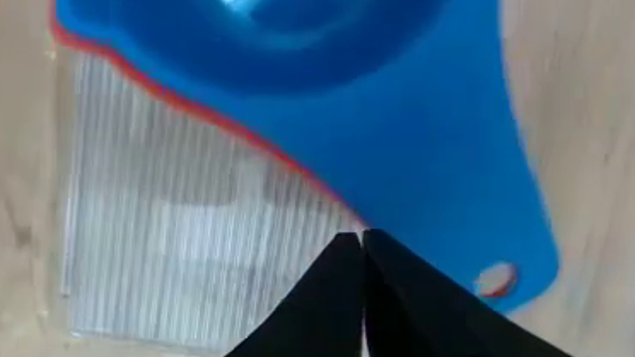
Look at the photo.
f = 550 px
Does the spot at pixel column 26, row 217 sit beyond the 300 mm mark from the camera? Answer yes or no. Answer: No
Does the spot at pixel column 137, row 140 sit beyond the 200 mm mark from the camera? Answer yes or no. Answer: No
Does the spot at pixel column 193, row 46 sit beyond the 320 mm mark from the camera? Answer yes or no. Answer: No
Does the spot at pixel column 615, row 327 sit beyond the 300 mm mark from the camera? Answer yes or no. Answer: No
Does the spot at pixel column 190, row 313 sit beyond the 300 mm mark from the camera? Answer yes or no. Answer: No
